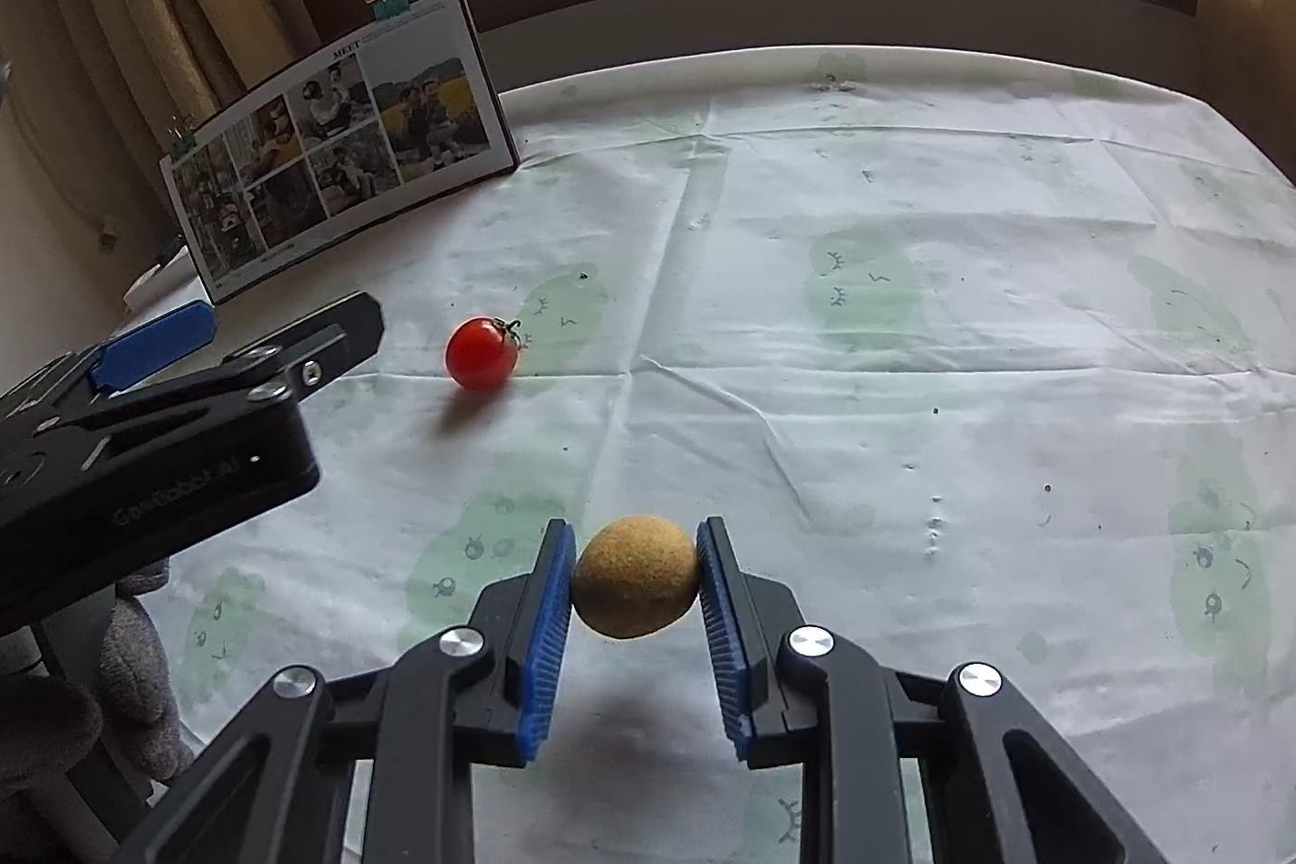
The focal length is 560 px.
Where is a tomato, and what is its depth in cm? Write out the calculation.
Location: (481, 356)
Opposite edges: (476, 389), (487, 317)
Span in pixels = √((487 − 476)² + (389 − 317)²) = 73 px
Real span ≈ 2.7 cm
Distance = focal length × real span ÷ span in pixels = 560 × 2.7 ÷ 73 = 20.7 cm
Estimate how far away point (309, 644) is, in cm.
15.0
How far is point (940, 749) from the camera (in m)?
0.062
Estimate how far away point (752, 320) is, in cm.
19.8
